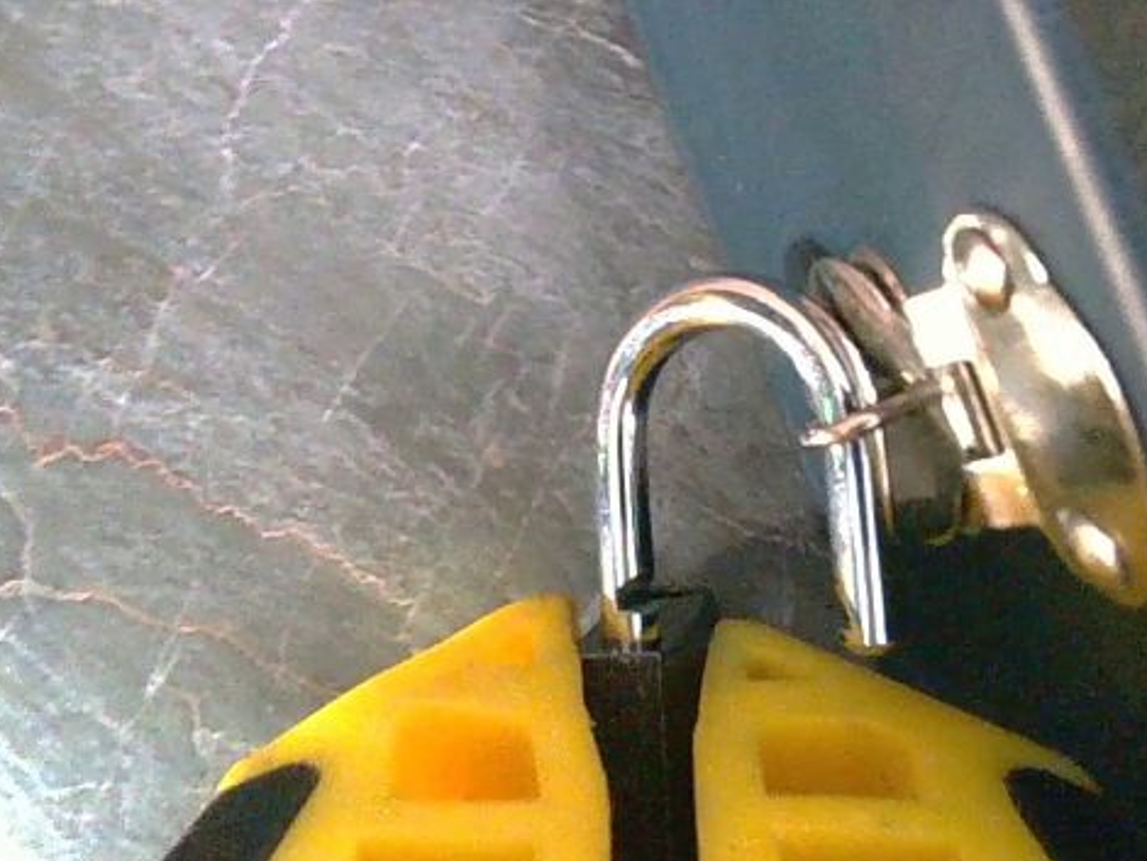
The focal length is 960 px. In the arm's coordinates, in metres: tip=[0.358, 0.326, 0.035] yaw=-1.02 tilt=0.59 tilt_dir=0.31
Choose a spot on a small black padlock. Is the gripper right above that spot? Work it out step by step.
Small black padlock: at (645, 750)
Spot straight below the gripper: (641, 627)
Offset right in the image ≈ -0.006 m
Offset up in the image ≈ 0.000 m
Image right, in the arm's axes = (cos(yaw), sin(yaw)) = (cos(-1.02), sin(-1.02)) = (0.523, -0.852)
Image up, in the arm's axes = (-sin(yaw), cos(yaw)) = (0.852, 0.523)
Move = offset right × image right + offset up × image up = -0.006 × (0.523, -0.852) + 0.000 × (0.852, 0.523) = (-0.003, 0.005) m
New position = tip + move = (0.358, 0.326) + (-0.003, 0.005) = (0.355, 0.331) m
Distance to move = √((-0.003)² + 0.005²) = 0.006 m
Lined up (within 0.02 m)? 0.006 < 0.02, so yes
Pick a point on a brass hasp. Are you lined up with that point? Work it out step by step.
Brass hasp: at (1045, 430)
Spot straight below the gripper: (641, 627)
Offset right in the image ≈ 0.019 m
Offset up in the image ≈ 0.023 m
Image right, in the arm's axes = (cos(yaw), sin(yaw)) = (cos(-1.02), sin(-1.02)) = (0.523, -0.852)
Image up, in the arm's axes = (-sin(yaw), cos(yaw)) = (0.852, 0.523)
Move = offset right × image right + offset up × image up = 0.019 × (0.523, -0.852) + 0.023 × (0.852, 0.523) = (0.030, -0.004) m
New position = tip + move = (0.358, 0.326) + (0.030, -0.004) = (0.388, 0.322) m
Distance to move = √(0.030² + (-0.004)²) = 0.030 m
Lined up (within 0.02 m)? 0.030 ≥ 0.02, so no
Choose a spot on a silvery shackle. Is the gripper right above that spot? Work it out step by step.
Silvery shackle: at (713, 306)
Spot straight below the gripper: (641, 627)
Offset right in the image ≈ 0.002 m
Offset up in the image ≈ 0.033 m
Image right, in the arm's axes = (cos(yaw), sin(yaw)) = (cos(-1.02), sin(-1.02)) = (0.523, -0.852)
Image up, in the arm's axes = (-sin(yaw), cos(yaw)) = (0.852, 0.523)
Move = offset right × image right + offset up × image up = 0.002 × (0.523, -0.852) + 0.033 × (0.852, 0.523) = (0.029, 0.016) m
New position = tip + move = (0.358, 0.326) + (0.029, 0.016) = (0.387, 0.342) m
Distance to move = √(0.029² + 0.016²) = 0.033 m
Lined up (within 0.02 m)? 0.033 ≥ 0.02, so no
